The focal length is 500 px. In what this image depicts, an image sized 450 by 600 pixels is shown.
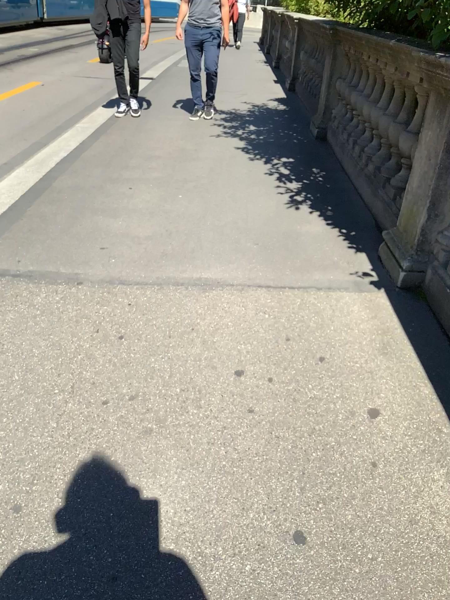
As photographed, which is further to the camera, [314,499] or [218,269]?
[218,269]

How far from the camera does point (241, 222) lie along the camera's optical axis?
129 inches

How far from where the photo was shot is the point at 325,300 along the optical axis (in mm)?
2457

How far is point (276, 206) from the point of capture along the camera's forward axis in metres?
3.54

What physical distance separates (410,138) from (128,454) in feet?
8.38

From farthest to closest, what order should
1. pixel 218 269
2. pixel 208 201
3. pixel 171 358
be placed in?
pixel 208 201 → pixel 218 269 → pixel 171 358

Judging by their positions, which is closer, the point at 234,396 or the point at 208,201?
the point at 234,396

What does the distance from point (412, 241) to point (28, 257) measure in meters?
2.03

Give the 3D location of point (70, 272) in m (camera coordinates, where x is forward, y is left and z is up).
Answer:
(2.58, 0.80, 0.14)

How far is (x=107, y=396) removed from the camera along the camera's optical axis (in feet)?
5.93

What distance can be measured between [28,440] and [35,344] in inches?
21.0

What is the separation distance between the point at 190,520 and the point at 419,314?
1.51 metres

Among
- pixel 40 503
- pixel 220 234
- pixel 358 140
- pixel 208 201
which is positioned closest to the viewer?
pixel 40 503

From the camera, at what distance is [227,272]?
265 centimetres

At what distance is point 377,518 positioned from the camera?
1413mm

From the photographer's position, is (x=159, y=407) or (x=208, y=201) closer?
(x=159, y=407)

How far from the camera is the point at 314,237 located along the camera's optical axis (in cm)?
311

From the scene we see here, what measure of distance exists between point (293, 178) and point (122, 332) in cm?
247

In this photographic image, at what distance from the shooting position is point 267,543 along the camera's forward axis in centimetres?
133

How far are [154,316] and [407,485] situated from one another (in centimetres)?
126

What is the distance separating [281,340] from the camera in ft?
7.08

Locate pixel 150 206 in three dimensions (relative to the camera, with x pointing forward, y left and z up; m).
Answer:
(3.48, 0.53, 0.64)

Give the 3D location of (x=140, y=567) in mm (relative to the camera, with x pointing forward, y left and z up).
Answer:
(1267, 216, -681)
